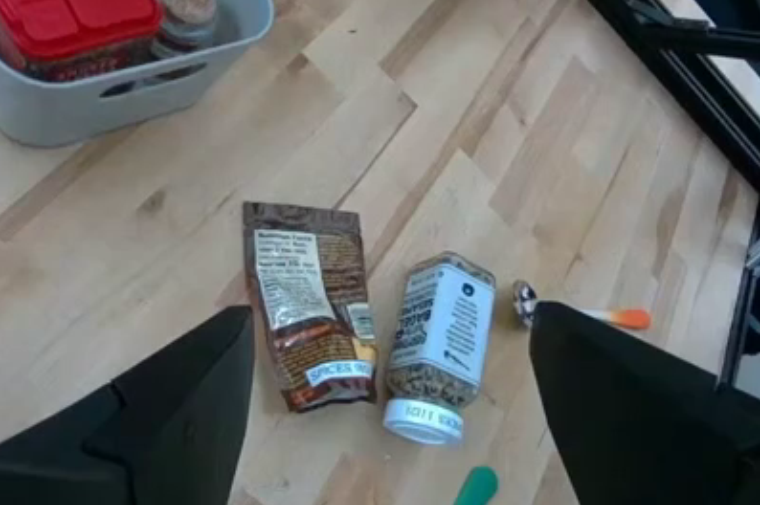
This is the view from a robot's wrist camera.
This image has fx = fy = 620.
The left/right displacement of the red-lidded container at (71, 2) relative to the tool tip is 125 mm to the left.
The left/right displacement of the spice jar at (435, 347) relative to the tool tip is 43 mm to the right.
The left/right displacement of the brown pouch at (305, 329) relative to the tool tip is 30 mm to the left.
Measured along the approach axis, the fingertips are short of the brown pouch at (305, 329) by 201 mm.
